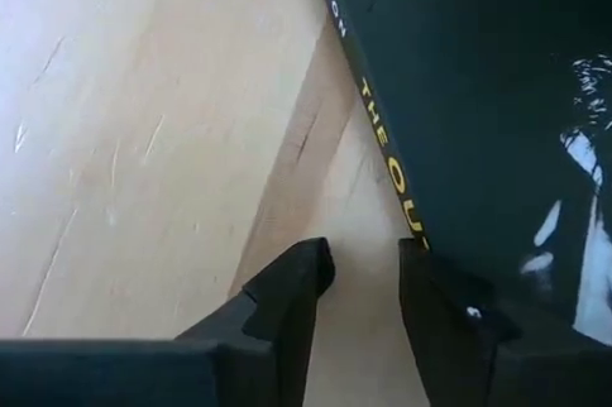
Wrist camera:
You point straight at the black book at <534, 57> after moving 41 mm to the right and 50 mm up.
The camera sees the black book at <534, 57> at a depth of 97 mm.
